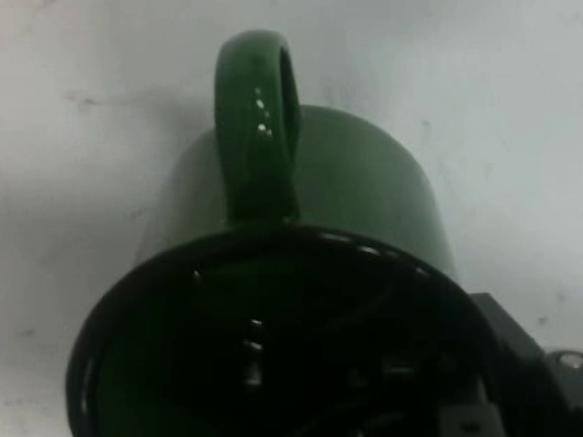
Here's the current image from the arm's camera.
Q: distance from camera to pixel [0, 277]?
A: roughly 331 mm
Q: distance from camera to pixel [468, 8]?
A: roughly 275 mm
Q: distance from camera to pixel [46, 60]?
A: roughly 296 mm
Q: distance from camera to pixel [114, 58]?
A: roughly 293 mm
